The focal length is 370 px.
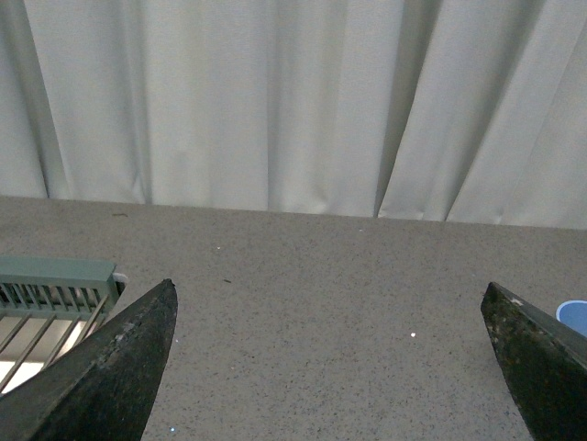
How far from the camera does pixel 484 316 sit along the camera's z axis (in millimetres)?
98

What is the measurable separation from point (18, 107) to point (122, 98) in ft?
0.546

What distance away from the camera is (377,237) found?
607 millimetres

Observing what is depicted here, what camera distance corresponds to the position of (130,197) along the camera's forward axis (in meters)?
0.656

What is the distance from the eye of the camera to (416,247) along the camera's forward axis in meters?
0.590

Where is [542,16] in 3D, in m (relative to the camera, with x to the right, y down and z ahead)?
(0.317, -0.266, 0.463)

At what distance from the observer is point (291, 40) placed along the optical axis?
20.01 inches

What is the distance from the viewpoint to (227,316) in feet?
1.469

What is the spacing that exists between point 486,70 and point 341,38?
216mm

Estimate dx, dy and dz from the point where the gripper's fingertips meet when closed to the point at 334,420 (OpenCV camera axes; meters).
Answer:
(0.030, 0.165, 0.248)

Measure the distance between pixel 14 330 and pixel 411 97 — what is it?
631mm

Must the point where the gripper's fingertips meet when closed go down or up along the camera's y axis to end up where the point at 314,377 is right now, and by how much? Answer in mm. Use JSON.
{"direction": "down", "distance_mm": 139}

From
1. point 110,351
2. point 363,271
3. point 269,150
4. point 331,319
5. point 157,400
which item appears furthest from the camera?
point 269,150

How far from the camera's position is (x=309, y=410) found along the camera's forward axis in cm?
35.7

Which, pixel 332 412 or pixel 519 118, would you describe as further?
pixel 519 118

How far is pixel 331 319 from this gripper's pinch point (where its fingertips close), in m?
0.367

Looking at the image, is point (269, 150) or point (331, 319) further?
point (269, 150)

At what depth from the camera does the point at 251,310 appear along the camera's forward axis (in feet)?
1.504

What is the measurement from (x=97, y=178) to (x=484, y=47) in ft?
2.105

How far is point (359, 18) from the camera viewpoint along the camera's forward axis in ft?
1.581

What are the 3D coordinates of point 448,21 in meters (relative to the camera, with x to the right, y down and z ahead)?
(0.205, -0.268, 0.477)

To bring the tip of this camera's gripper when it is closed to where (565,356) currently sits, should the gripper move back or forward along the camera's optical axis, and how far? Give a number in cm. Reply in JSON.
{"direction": "back", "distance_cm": 3.0}

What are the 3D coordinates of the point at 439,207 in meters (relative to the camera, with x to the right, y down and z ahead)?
(0.261, -0.034, 0.652)

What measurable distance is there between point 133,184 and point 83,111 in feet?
0.456

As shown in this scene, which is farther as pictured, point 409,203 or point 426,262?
point 409,203

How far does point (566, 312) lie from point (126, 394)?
0.402 meters

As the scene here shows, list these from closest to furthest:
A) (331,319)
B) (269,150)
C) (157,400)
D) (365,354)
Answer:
(157,400), (365,354), (331,319), (269,150)
